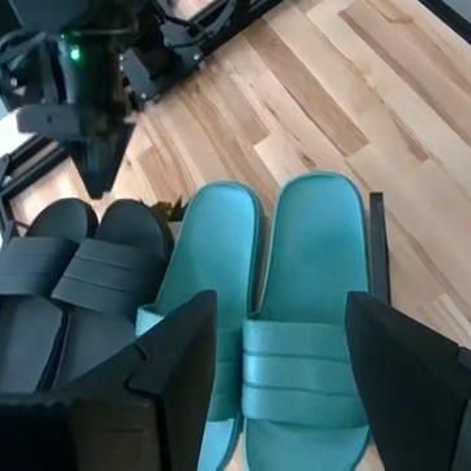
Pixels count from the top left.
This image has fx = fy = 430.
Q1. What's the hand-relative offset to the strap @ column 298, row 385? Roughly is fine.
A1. right by 2 cm, down by 15 cm, forward by 16 cm

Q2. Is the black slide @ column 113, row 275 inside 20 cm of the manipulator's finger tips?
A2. no

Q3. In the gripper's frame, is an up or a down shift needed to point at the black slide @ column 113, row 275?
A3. down

